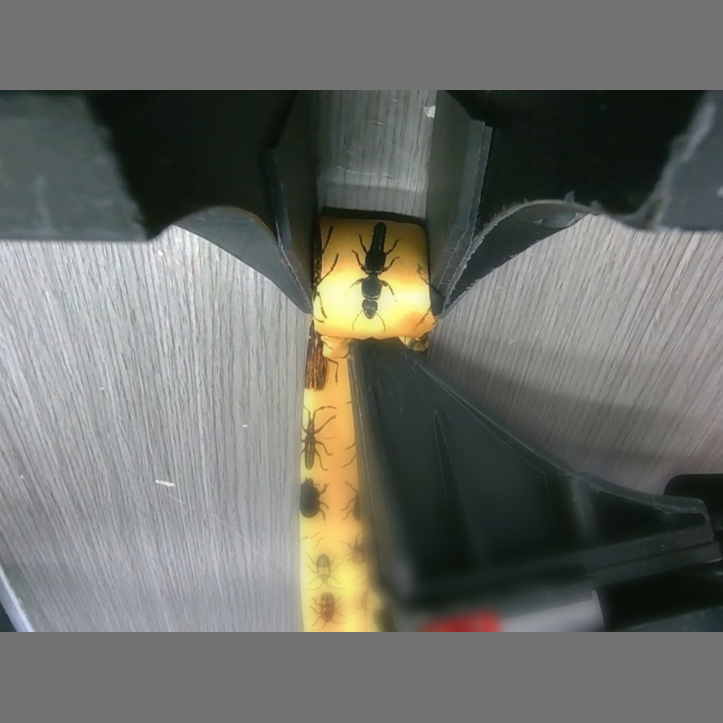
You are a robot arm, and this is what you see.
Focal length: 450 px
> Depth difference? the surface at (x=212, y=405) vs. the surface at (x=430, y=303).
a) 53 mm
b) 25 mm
a
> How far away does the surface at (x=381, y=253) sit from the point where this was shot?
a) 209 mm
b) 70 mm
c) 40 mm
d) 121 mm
d
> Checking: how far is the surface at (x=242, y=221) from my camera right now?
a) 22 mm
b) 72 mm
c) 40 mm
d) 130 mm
b
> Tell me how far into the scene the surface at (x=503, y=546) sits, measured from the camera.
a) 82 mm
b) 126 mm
b
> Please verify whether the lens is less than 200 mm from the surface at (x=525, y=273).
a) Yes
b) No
a
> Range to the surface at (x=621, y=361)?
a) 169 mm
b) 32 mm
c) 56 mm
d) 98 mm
a
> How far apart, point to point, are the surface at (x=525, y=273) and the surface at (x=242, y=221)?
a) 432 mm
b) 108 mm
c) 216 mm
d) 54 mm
b
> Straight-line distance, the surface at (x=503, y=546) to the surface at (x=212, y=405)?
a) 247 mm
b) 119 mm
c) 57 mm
b
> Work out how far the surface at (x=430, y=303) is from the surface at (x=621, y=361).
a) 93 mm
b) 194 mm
a
